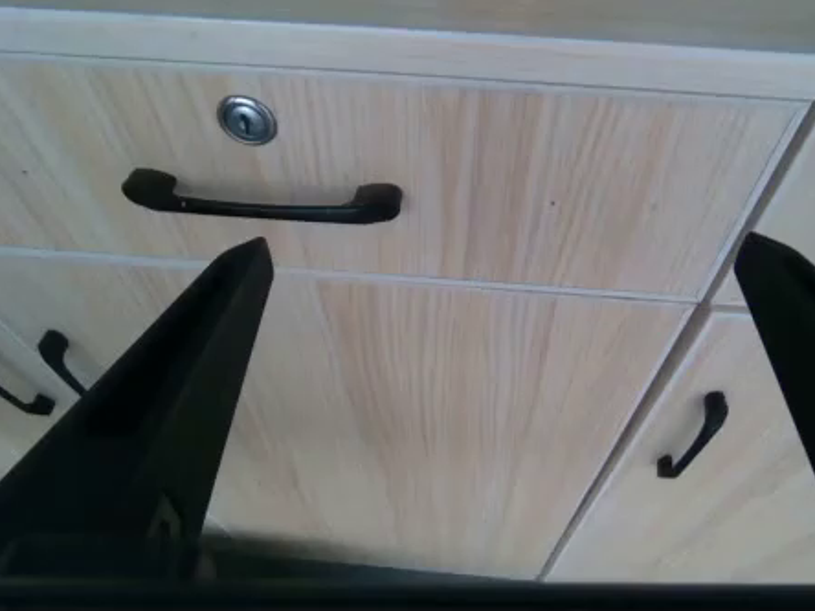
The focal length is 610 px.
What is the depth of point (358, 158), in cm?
29.4
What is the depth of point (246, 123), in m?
0.277
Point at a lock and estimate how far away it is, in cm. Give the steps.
Location: (246, 120)
Endpoints: (219, 120), (276, 120)
Span in pixels = 276 - 219 = 57 px
Physical span: about 2.6 cm
Distance from the camera = focal length * physical span / span in pixels = 610 * 2.6 / 57 = 27.8 cm
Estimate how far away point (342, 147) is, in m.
0.289
